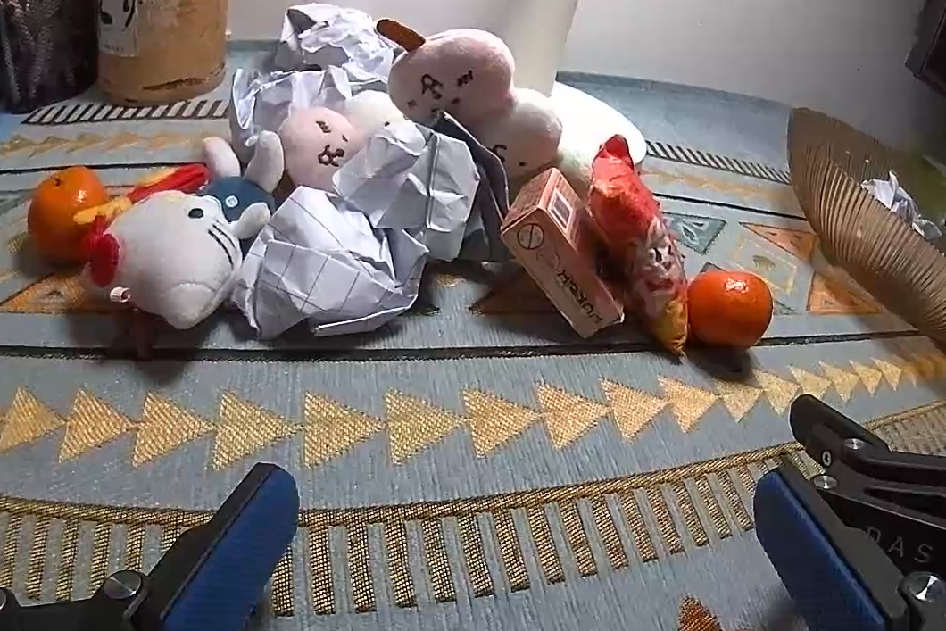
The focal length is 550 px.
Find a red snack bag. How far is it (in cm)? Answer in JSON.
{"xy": [624, 207], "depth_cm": 19.4}
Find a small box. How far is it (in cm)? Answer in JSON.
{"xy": [550, 232], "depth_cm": 19.3}
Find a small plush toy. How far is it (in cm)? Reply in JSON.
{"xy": [316, 139], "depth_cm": 20.8}
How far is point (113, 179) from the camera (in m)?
0.21
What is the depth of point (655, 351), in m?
0.22
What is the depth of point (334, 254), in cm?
17.2
